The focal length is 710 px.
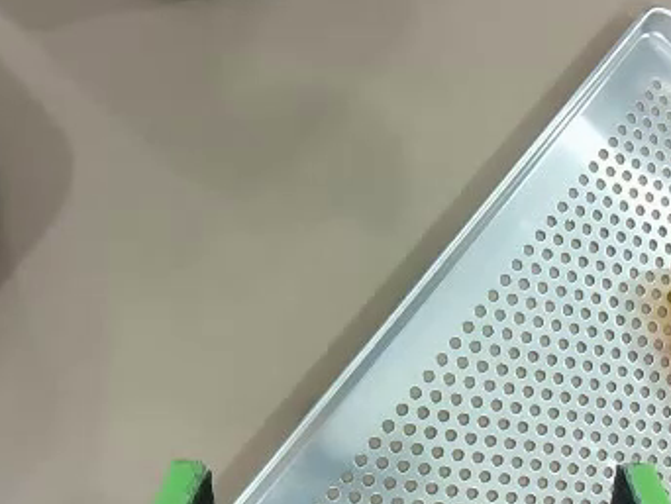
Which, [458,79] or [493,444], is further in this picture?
[458,79]

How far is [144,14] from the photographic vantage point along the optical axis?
0.278 metres

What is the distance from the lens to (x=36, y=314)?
0.256 m

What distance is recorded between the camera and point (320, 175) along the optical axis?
0.898ft

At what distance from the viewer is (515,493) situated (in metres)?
0.260

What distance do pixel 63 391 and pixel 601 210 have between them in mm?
227

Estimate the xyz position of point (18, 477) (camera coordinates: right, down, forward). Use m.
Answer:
(-0.124, 0.085, 0.246)

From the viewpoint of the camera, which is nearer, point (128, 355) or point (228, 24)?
point (128, 355)

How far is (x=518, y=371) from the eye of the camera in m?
0.267

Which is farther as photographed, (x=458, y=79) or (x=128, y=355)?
(x=458, y=79)

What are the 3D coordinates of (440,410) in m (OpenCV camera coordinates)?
(0.039, 0.060, 0.262)

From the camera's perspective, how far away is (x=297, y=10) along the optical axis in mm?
283

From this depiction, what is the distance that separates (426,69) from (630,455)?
0.595ft

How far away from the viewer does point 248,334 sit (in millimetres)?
262

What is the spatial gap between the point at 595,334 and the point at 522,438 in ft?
0.171

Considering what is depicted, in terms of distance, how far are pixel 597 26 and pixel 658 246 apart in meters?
0.104

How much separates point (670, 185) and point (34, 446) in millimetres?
284

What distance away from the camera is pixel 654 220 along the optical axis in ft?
0.927

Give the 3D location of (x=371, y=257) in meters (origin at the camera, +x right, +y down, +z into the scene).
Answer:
(0.014, 0.002, 0.270)

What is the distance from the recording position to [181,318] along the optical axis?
0.856ft

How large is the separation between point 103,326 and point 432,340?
12.5cm
